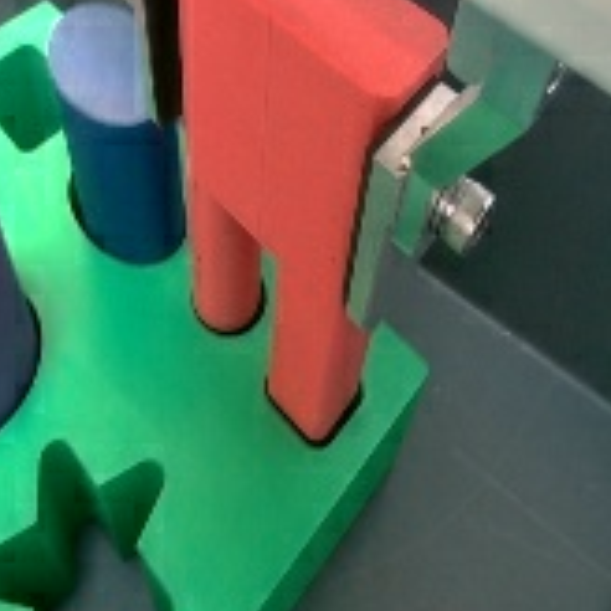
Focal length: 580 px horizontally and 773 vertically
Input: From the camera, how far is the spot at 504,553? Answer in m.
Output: 0.225 meters
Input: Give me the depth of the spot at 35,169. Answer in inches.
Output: 8.8 inches
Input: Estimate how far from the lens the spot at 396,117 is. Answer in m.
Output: 0.109 meters
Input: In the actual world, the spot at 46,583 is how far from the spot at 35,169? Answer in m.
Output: 0.119 meters
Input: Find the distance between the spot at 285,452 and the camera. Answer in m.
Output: 0.180 meters
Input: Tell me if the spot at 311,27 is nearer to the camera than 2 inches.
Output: No
